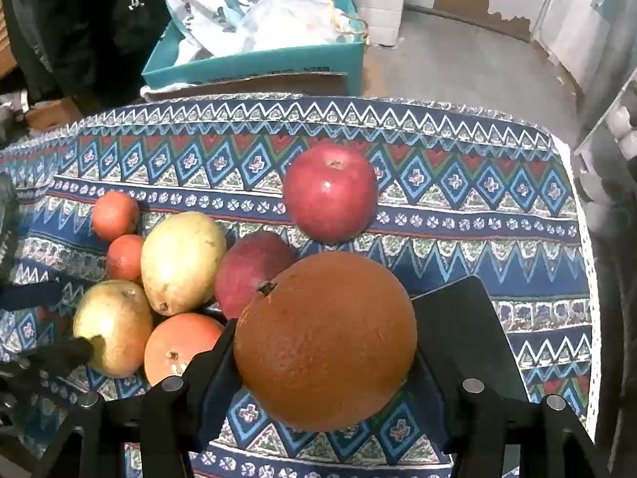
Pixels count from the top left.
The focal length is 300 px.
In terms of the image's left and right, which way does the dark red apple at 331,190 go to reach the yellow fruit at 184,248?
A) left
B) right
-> A
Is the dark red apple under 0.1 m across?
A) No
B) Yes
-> B
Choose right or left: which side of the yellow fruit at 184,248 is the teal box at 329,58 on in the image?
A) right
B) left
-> A
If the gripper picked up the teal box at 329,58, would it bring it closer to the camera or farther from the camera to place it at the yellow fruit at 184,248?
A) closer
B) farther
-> A
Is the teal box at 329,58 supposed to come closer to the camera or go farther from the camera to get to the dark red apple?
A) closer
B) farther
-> A
